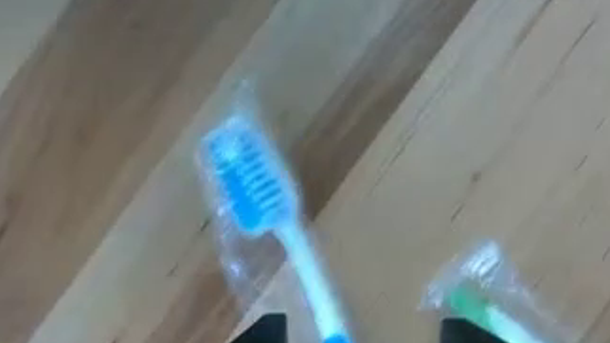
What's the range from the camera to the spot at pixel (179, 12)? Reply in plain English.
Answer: The spot at pixel (179, 12) sits about 6.7 inches away.
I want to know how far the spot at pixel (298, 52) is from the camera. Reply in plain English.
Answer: The depth is 6.8 inches.
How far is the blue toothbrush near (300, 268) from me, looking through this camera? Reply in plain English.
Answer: Roughly 6.8 inches.
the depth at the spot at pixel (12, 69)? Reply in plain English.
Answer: The camera is 6.5 inches from the spot at pixel (12, 69).
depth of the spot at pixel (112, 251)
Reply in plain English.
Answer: 6.5 inches, roughly.
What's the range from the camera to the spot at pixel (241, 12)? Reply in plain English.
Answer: That's 6.7 inches.
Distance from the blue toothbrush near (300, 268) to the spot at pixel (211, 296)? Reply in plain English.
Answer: About 1.0 inches.
